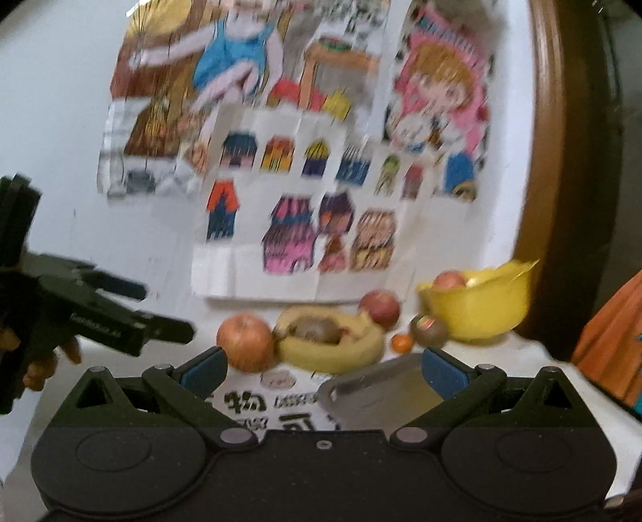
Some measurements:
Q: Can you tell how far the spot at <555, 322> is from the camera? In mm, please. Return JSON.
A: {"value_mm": 619}
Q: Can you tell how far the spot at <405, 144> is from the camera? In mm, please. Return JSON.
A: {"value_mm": 442}
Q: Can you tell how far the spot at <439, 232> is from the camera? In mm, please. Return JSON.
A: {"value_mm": 533}
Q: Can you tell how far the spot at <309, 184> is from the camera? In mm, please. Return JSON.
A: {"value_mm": 403}
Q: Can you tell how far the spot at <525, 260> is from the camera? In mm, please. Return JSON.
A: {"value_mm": 524}
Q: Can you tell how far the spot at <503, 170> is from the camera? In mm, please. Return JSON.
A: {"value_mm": 553}
